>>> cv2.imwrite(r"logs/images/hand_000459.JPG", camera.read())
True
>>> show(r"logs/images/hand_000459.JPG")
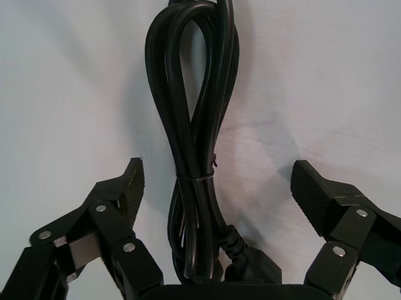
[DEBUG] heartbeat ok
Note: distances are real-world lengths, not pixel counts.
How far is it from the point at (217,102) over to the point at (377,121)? 3 in
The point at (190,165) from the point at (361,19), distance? 4 in
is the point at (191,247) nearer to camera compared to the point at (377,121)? no
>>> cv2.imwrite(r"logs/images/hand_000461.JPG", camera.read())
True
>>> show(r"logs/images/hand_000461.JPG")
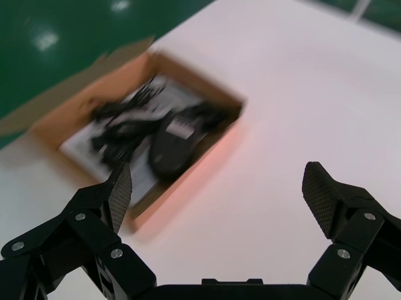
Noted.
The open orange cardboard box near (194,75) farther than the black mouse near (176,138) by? 3 in
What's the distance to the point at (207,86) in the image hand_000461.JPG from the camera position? 17 in
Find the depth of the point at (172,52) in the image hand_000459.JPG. 5 in
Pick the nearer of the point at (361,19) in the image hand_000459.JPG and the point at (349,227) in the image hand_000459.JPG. the point at (349,227) in the image hand_000459.JPG
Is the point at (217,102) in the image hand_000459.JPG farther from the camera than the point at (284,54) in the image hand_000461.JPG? no
